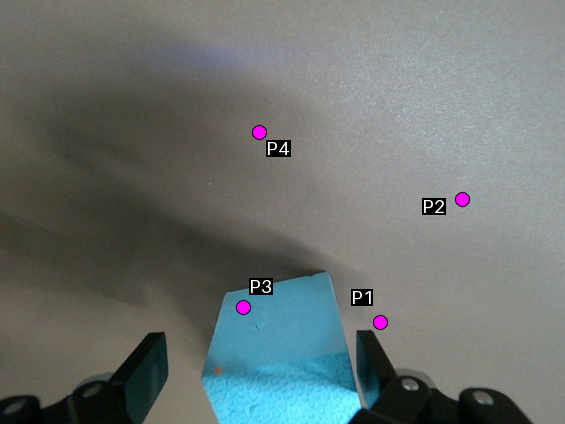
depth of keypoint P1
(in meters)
about 0.187 m

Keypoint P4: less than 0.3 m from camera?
yes

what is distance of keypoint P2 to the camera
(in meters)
about 0.164 m

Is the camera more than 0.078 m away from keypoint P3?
yes

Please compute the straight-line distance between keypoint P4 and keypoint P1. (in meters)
about 0.121 m

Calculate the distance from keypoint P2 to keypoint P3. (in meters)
about 0.117 m

